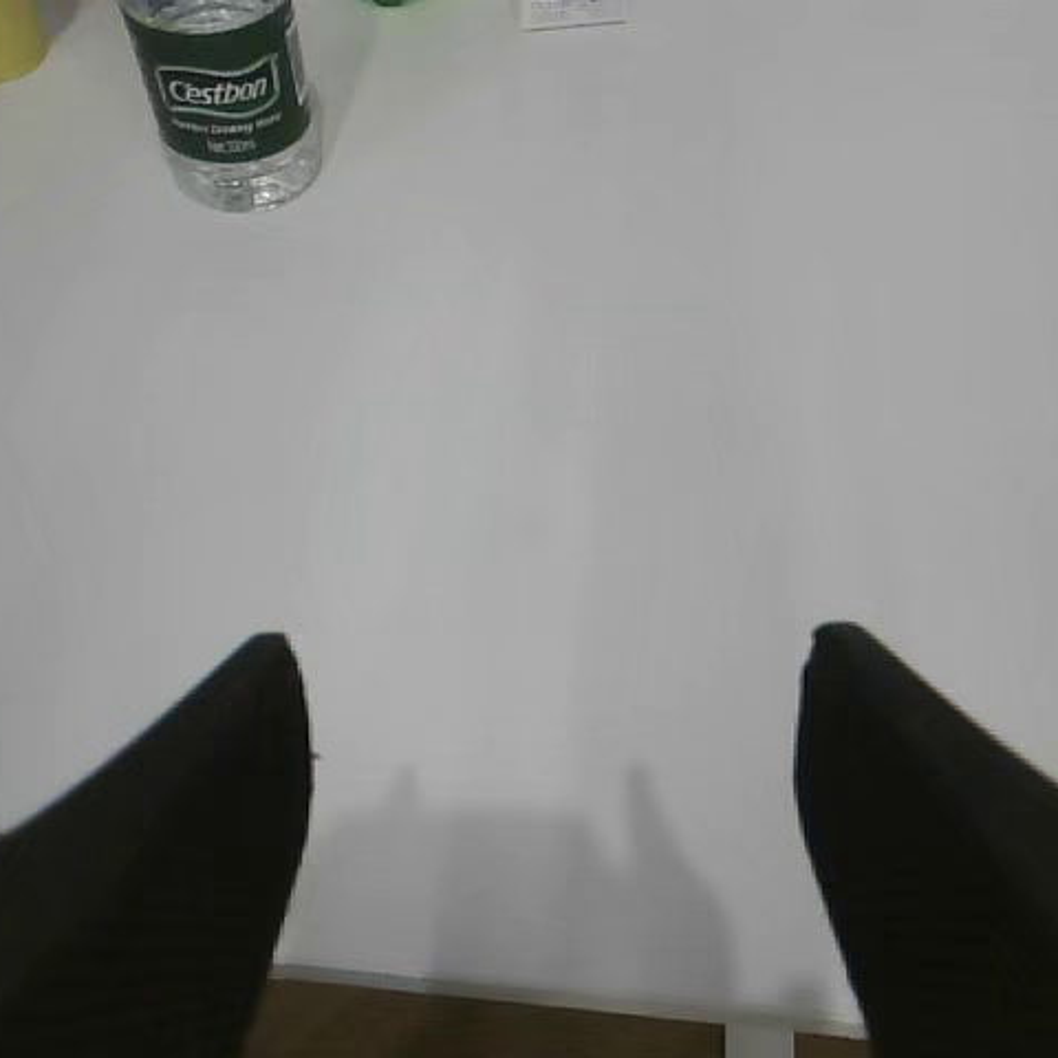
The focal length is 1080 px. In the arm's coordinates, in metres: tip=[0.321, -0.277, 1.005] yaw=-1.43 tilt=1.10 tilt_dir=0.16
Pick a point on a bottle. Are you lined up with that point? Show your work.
Bottle: pixel (221, 60)
Going straight down, the gripper lands at: (571, 1043)
Error right in the picture ≈ -0.112 m
Error up in the picture ≈ 0.289 m
Picture right, in the arm's axes = (cos(yaw), sin(yaw)) = (cos(-1.43), sin(-1.43)) = (0.140, -0.990)
Picture up, in the arm's axes = (-sin(yaw), cos(yaw)) = (0.990, 0.140)
Move = error right × picture right + error up × picture up = -0.112 × (0.140, -0.990) + 0.289 × (0.990, 0.140) = (0.270, 0.151) m
Goal = tip + move = (0.321, -0.277) + (0.270, 0.151) = (0.591, -0.126) m
Distance to move = √(0.270² + 0.151²) = 0.309 m
Lined up (within 0.02 m)? 0.309 ≥ 0.02, so no
